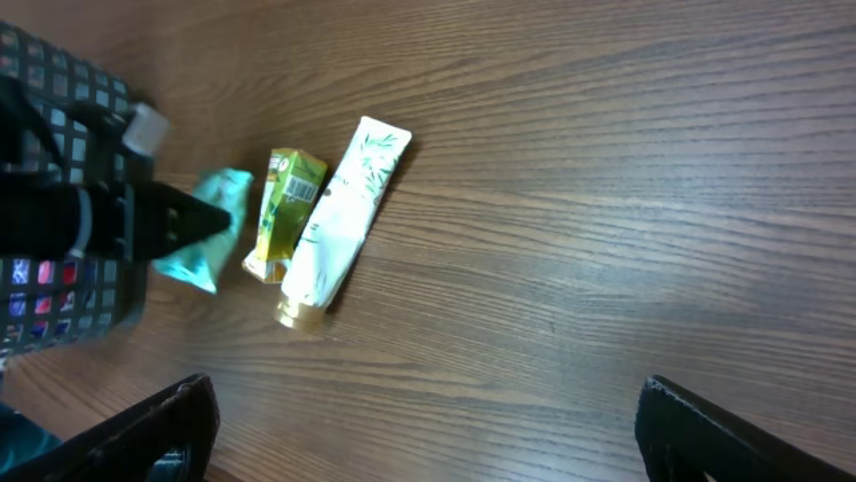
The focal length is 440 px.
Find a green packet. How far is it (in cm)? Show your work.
Location: (298, 172)
Opposite edges: (277, 258), (301, 151)
Span in the image = √((301 - 277)² + (258 - 151)²) = 110 px
True span ≈ 10.7 cm
Distance = focal length × true span / span in the image = 440 × 10.7 / 110 = 42.8 cm
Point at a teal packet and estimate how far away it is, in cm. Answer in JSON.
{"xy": [194, 263], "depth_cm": 42.9}
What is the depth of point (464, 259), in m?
0.39
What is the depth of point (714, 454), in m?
0.07
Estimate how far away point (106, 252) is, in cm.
34.8
